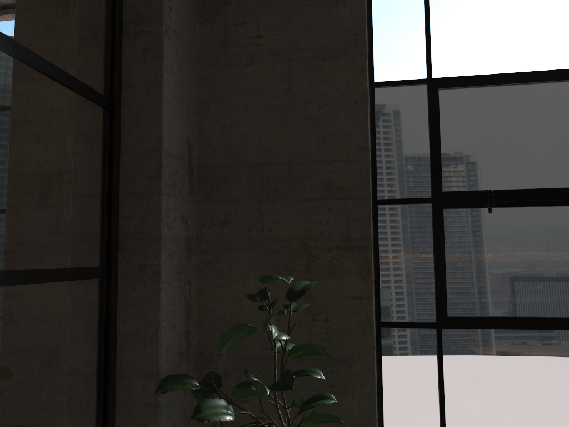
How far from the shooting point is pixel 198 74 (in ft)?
8.88

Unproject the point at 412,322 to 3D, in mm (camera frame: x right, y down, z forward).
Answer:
(641, 546, 2478)

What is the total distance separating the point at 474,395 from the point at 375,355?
511 mm

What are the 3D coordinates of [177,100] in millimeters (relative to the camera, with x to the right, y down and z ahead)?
(-526, -553, 2422)

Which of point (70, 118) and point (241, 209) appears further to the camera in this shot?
point (241, 209)

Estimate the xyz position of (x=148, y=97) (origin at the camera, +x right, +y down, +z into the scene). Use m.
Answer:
(-0.62, -0.53, 2.27)

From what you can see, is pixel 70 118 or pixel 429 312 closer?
pixel 70 118

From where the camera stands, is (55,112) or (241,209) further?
(241,209)

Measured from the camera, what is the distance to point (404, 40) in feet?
8.55

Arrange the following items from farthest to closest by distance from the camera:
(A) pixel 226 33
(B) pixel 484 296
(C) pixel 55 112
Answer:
(A) pixel 226 33, (B) pixel 484 296, (C) pixel 55 112

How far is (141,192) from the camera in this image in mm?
2232

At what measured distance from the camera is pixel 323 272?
8.20 ft

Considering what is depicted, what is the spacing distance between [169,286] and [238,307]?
44 cm

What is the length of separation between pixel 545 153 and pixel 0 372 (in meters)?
2.49

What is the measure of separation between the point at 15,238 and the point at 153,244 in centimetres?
65

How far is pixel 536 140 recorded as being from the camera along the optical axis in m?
2.45

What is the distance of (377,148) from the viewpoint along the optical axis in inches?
102

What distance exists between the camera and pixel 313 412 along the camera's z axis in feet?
6.91

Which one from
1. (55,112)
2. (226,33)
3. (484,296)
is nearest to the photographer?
(55,112)

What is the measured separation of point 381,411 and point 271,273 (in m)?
0.87

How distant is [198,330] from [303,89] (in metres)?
1.38

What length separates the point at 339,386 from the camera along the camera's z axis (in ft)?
8.00

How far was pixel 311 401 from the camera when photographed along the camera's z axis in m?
1.94
